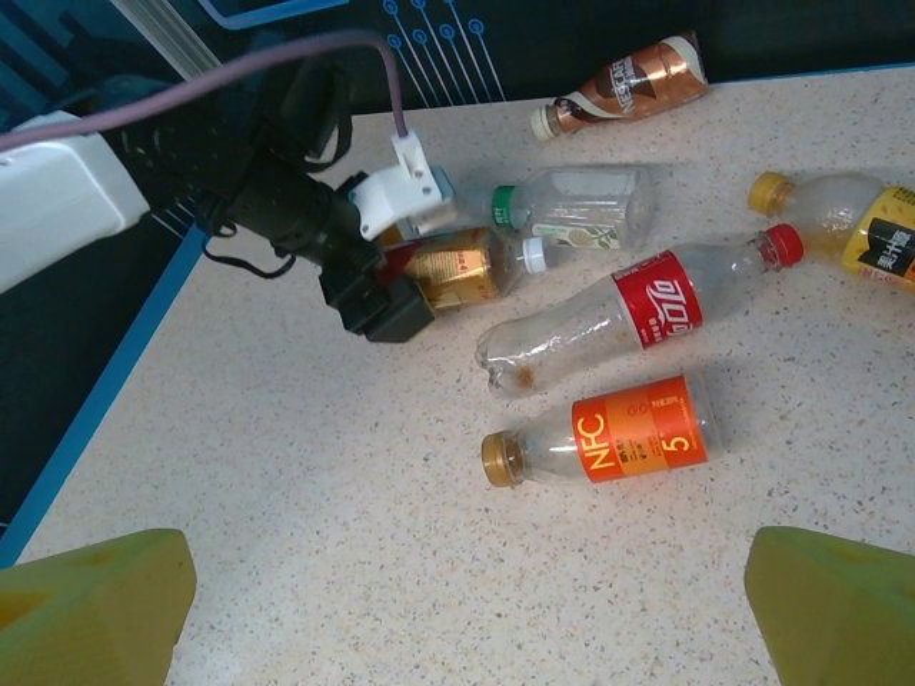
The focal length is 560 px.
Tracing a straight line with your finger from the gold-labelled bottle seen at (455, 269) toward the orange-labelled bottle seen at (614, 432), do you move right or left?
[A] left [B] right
B
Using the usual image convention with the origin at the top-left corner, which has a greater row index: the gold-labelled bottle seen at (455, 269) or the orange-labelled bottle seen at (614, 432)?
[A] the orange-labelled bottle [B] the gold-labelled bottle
A
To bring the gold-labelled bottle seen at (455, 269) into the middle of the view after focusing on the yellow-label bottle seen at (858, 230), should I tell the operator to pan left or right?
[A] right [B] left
B
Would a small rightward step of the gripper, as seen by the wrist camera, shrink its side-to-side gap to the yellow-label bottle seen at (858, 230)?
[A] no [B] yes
B
